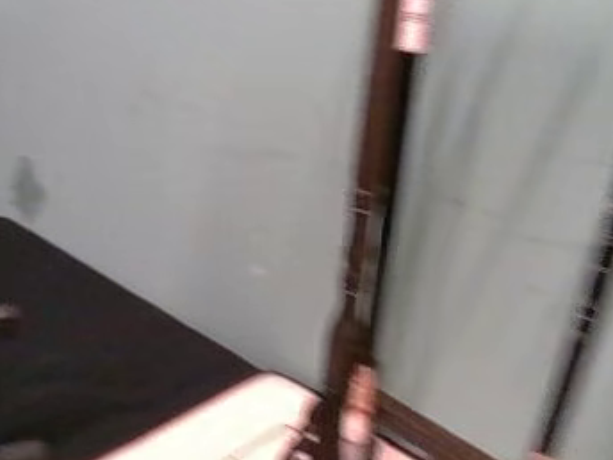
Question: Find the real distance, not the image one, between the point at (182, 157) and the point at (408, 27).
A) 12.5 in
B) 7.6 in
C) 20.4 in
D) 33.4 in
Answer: A) 12.5 in

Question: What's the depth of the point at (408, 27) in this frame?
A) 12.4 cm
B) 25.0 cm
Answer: B) 25.0 cm

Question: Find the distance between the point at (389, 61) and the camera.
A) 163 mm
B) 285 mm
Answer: B) 285 mm

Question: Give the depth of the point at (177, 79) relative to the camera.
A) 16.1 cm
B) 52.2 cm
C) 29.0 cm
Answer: B) 52.2 cm

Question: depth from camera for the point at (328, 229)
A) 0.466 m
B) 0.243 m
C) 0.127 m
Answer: A) 0.466 m

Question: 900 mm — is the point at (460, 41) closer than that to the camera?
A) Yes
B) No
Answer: A) Yes

